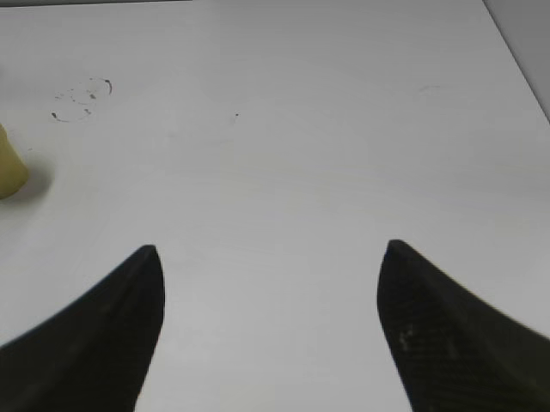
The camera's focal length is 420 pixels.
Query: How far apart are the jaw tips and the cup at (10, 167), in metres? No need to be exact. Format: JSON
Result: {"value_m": 0.38}
